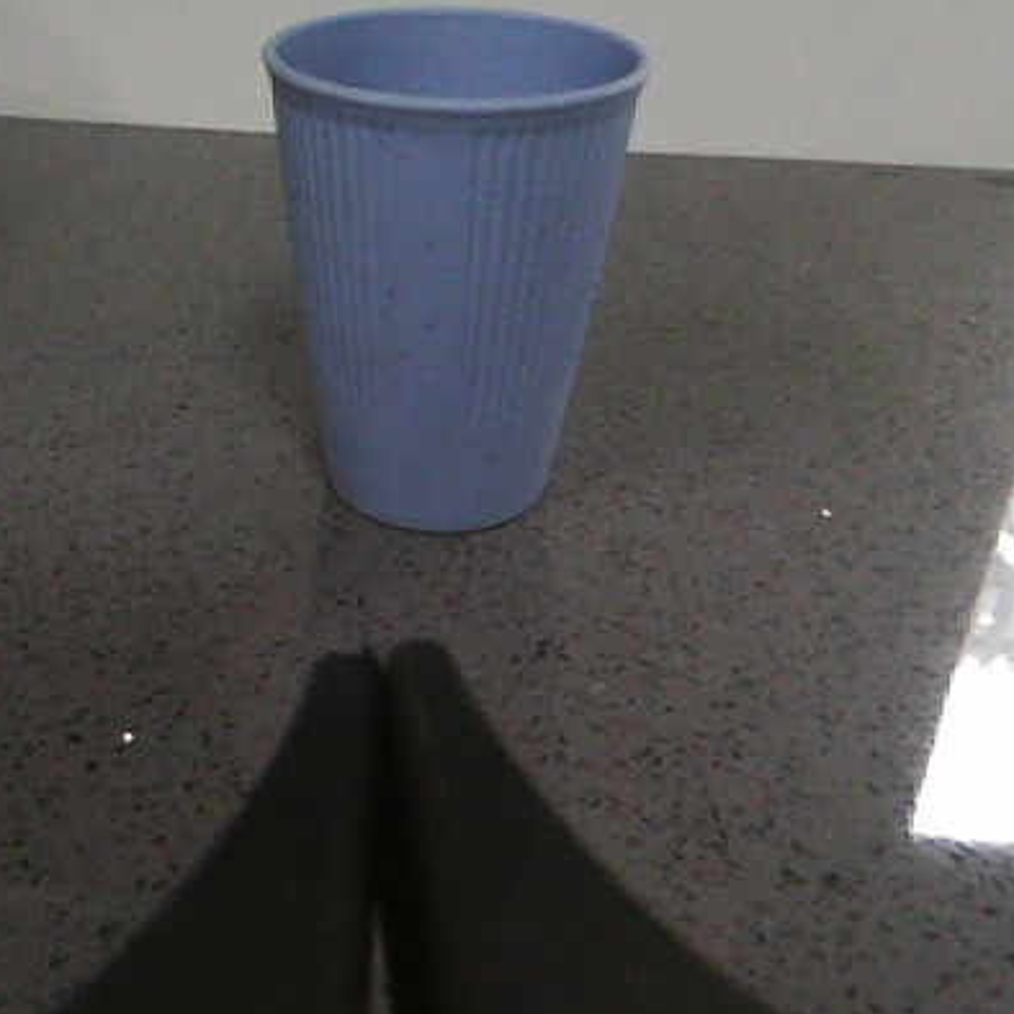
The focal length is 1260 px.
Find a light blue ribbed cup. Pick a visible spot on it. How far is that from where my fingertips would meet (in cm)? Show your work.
Where the fingertips would meet: at (395, 743), depth ≈ 11.7 cm
Light blue ribbed cup: at (456, 142), depth ≈ 23.5 cm
Ahead = object depth - fingertip depth = 23.5 - 11.7 = 11.8 cm
Right of the fingertips ≈ 1.2 cm
Down from the fingertips ≈ -8.0 cm
Total distance = √(ahead² + right² + down²) = √(11.8² + 1.2² + (-8.0)²) = 14.3 cm
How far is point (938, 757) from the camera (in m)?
0.238
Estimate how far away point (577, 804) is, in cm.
22.5
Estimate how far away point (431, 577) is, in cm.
28.0
